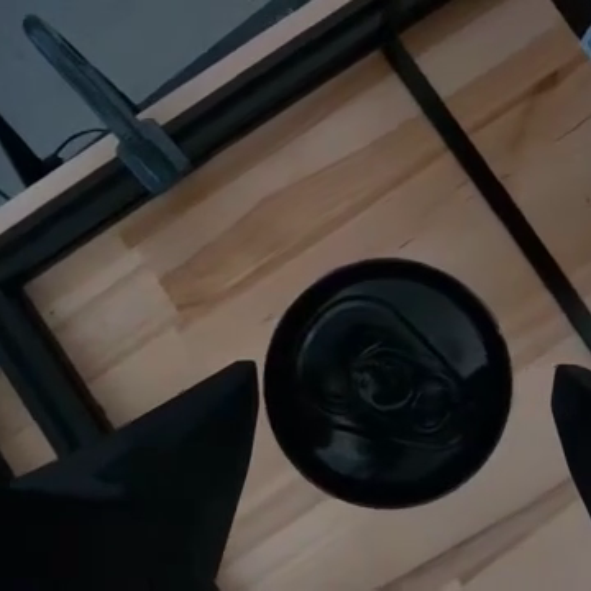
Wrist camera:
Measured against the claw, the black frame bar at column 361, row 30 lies left.
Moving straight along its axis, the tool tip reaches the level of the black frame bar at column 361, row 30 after 19.8 centimeters.
